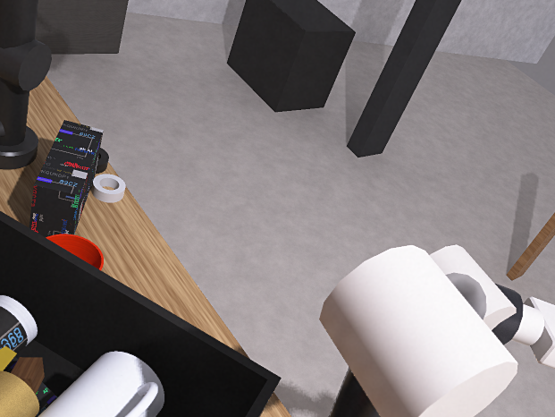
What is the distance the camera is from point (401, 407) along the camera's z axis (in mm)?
382

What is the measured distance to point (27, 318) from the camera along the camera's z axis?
692 millimetres

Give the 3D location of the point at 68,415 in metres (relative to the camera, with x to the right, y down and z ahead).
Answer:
(-0.193, 0.191, 0.586)

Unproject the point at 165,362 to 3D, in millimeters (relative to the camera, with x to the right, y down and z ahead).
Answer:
(-130, 180, 733)

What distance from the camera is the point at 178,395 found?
0.753 metres

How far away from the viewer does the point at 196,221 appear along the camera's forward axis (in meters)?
2.307

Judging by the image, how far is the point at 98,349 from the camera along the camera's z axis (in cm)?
77.3

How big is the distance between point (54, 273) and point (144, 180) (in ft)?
5.518

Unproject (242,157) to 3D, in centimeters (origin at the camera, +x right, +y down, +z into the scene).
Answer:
(-15.0, -22.3, 272.3)

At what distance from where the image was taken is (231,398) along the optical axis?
0.717 metres

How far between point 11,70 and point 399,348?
2.520 ft

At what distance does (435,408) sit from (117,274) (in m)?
0.664

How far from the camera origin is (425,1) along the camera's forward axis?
8.496ft

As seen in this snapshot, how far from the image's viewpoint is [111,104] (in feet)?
8.867

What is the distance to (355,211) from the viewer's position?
8.814ft
